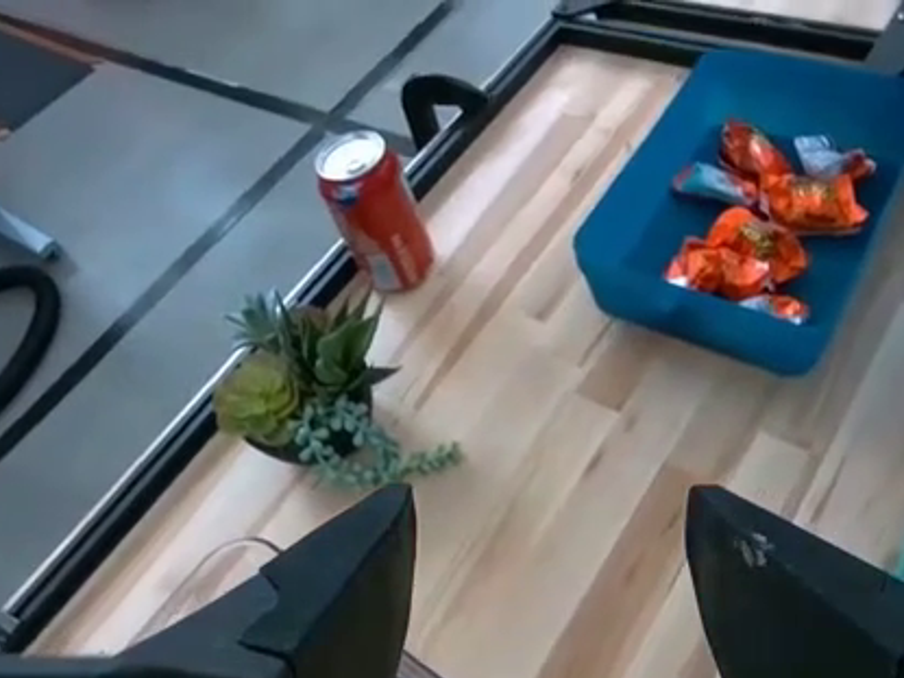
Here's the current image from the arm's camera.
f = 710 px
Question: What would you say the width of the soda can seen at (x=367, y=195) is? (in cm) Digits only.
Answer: 6.2

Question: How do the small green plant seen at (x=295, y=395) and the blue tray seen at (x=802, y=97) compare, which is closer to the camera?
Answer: small green plant

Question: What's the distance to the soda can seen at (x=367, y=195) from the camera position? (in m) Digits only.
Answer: 0.519

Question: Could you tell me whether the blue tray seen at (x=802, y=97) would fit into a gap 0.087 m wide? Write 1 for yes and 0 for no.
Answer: 0

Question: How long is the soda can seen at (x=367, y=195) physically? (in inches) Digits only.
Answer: 5.1

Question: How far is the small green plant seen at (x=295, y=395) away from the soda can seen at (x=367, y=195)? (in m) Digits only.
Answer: 0.159

